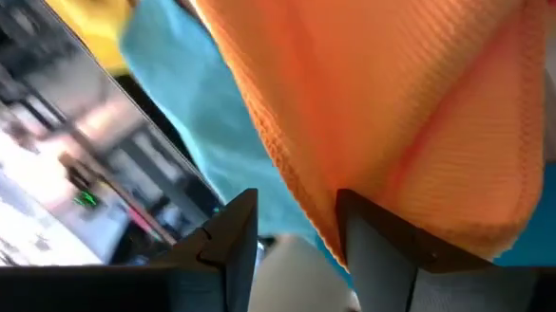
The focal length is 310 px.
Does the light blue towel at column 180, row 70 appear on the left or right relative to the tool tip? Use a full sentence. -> In this image, the light blue towel at column 180, row 70 sits on the gripper's left.
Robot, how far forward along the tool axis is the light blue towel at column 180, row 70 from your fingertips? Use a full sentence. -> Moving straight along its axis, the tool tip reaches the level of the light blue towel at column 180, row 70 after 18 cm.
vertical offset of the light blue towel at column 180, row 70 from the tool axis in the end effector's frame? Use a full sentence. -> For the arm to point straight at the light blue towel at column 180, row 70, its up/down shift in the tool frame is 3 cm up.
